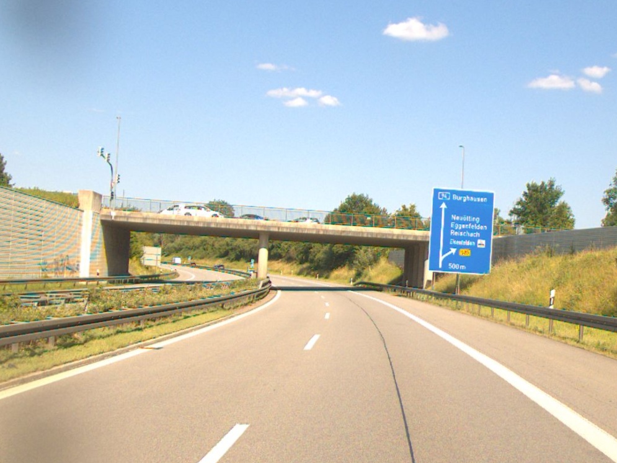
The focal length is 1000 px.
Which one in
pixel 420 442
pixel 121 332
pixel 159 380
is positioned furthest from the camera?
pixel 121 332

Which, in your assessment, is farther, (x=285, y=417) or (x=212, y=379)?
(x=212, y=379)

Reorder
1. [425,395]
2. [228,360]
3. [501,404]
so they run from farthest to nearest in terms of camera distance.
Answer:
[228,360] > [425,395] > [501,404]

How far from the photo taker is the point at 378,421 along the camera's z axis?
10823 mm

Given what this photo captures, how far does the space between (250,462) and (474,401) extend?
4.67m

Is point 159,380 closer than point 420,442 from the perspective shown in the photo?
No

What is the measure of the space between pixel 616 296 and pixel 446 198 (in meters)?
39.0

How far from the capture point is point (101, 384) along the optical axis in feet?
49.5

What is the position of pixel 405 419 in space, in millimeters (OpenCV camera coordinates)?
(1055, 1966, 10859)

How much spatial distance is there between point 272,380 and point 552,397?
458 cm

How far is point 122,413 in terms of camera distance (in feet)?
38.3

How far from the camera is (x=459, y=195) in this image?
247ft

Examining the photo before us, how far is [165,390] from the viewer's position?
14193 mm

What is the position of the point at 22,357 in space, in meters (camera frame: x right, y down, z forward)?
(-4.73, 2.01, 17.11)

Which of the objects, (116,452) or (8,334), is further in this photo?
(8,334)

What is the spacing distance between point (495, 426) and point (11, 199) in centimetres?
6163

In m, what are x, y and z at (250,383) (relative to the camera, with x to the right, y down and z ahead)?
(-0.85, 2.15, 14.91)

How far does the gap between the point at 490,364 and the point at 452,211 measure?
2287 inches

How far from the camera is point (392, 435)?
987cm

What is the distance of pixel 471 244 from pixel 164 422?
215ft

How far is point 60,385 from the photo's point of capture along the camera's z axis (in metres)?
15.0

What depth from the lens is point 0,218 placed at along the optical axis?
65.8 metres

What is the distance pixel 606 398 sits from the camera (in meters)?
12.7
